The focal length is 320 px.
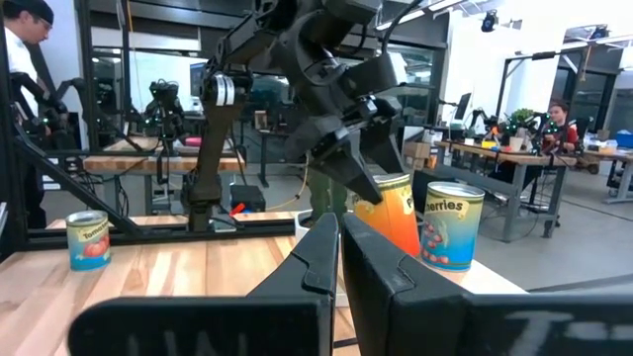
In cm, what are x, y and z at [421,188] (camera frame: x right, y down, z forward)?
(139.9, 15.1, 421.3)

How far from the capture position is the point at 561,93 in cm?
462.3

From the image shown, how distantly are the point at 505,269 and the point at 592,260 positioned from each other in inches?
40.43

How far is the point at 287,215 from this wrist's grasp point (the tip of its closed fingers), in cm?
88.2

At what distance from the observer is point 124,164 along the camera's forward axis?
66.81 inches

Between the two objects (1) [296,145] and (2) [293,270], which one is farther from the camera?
(1) [296,145]

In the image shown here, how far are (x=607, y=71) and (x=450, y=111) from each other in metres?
2.388

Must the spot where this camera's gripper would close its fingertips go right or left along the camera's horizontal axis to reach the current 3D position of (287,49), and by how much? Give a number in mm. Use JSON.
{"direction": "left", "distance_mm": 40}

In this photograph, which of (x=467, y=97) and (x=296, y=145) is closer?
(x=296, y=145)

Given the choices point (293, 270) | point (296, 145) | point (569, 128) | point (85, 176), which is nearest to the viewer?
point (293, 270)

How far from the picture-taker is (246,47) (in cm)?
48.5

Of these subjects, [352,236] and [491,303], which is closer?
[491,303]

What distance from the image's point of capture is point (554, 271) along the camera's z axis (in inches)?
106.60

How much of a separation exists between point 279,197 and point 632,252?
12.702ft

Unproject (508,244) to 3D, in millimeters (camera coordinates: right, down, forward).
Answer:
(1971, 690, 3248)

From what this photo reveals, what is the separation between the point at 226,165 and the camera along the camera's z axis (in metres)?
1.811

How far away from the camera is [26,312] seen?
47.9cm

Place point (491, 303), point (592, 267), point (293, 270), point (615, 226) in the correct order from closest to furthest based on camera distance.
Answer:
point (491, 303)
point (293, 270)
point (592, 267)
point (615, 226)

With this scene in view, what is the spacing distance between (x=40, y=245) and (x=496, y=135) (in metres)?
4.170

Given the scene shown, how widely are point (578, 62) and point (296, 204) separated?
14.599ft

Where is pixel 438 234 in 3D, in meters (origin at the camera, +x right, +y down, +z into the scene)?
(0.153, 0.072, 0.397)

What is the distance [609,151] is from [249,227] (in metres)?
5.690

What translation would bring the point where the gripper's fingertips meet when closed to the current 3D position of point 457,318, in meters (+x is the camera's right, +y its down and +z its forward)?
(0.006, -0.002, -0.072)

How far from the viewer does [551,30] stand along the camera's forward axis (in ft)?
15.366

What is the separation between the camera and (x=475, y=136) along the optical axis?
4.122 metres

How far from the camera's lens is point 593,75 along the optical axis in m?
5.004

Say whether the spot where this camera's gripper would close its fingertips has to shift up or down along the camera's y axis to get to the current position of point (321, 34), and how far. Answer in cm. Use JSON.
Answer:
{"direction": "up", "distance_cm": 16.2}
